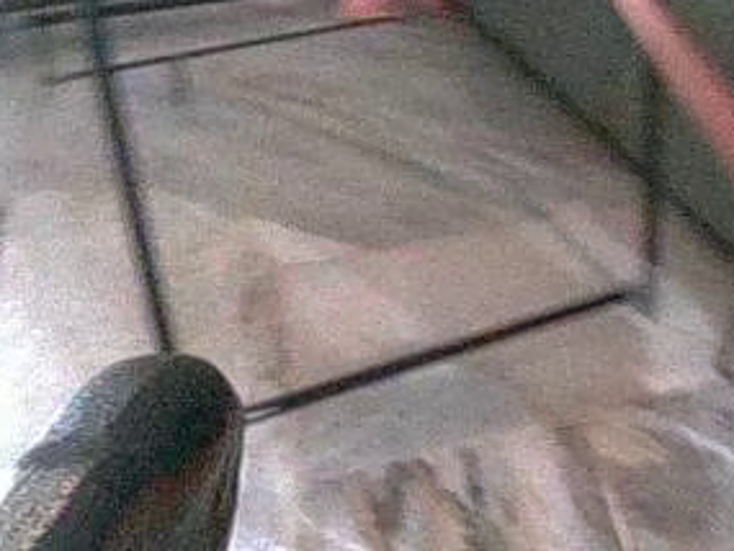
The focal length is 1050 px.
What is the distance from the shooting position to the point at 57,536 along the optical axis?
2.74 inches

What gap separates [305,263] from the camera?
1.189 meters

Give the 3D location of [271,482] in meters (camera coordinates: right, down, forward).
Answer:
(-0.085, 0.190, 0.967)

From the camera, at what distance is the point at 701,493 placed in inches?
38.47

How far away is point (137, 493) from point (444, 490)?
912 mm

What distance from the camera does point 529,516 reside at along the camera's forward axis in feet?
3.115

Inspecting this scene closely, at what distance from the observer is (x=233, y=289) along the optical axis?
1.154m

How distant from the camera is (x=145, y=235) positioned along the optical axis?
886mm

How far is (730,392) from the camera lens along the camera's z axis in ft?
3.538

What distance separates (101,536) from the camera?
0.072 metres

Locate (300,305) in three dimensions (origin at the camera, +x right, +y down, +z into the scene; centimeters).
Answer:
(-6.8, 3.3, 113.8)

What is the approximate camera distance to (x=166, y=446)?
0.085m

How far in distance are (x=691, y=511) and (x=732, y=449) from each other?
98 mm

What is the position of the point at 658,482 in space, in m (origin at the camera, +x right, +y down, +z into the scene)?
(0.282, 0.201, 0.984)
